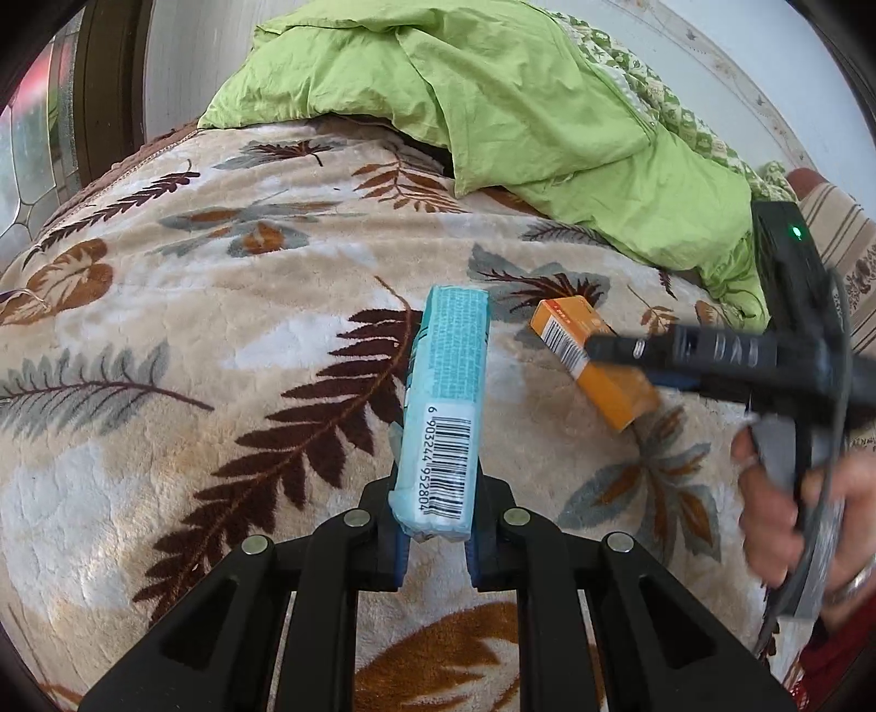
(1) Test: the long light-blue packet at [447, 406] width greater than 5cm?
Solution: No
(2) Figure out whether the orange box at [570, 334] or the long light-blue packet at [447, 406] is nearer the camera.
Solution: I'd say the long light-blue packet.
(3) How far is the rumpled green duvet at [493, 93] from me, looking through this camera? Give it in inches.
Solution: The depth is 11.3in.
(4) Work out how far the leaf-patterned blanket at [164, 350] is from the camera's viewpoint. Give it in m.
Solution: It's 0.137m away.
